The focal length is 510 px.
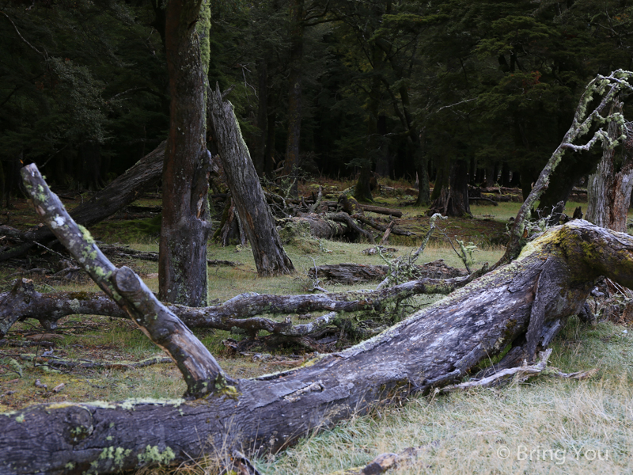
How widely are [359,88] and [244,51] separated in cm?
1071

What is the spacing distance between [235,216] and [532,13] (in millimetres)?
12002

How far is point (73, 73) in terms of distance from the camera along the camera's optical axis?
12561 millimetres

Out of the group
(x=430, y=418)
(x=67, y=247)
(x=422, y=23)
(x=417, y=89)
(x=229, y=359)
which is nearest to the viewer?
(x=67, y=247)

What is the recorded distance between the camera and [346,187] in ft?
115

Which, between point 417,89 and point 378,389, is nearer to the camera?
point 378,389

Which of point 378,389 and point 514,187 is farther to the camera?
point 514,187

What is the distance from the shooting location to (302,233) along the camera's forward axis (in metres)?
13.8

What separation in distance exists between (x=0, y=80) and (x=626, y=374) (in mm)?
17125

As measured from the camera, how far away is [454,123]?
799 inches

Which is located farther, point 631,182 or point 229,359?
point 631,182

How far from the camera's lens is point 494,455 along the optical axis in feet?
9.86

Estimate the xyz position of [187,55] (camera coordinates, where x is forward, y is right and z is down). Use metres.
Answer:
(5.70, -1.45, -2.06)

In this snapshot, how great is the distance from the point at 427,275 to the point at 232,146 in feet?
14.0

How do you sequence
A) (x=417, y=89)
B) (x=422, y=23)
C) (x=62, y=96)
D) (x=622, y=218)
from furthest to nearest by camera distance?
(x=417, y=89)
(x=422, y=23)
(x=62, y=96)
(x=622, y=218)

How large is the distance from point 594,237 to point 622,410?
6.53 ft

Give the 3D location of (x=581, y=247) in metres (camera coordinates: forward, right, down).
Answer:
(5.24, 2.73, 0.10)

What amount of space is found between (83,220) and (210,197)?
5.75 m

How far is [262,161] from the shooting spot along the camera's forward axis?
28051mm

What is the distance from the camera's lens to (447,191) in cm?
2534

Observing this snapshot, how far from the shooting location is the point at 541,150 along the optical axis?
17653 mm

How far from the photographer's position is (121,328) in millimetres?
5955

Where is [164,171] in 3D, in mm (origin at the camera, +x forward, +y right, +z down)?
(6069, -1830, -793)
